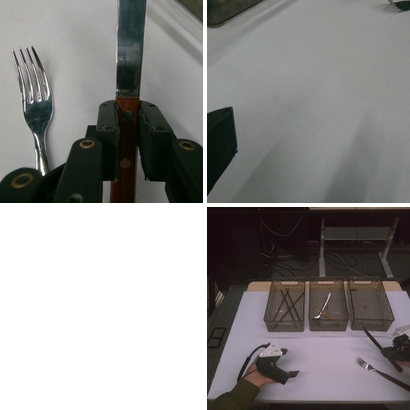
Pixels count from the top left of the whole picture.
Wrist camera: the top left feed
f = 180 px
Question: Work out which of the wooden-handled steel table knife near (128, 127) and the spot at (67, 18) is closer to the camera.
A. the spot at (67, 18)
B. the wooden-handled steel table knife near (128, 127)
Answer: B

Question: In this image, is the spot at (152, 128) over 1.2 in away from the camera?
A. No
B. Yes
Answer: B

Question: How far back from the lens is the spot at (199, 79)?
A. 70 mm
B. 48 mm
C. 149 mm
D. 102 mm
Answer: C

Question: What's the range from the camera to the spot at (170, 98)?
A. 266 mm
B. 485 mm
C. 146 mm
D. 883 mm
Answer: C

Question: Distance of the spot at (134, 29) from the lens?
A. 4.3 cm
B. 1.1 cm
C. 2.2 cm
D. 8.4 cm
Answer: D

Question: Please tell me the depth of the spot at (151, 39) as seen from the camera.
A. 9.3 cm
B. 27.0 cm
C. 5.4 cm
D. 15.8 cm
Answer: D

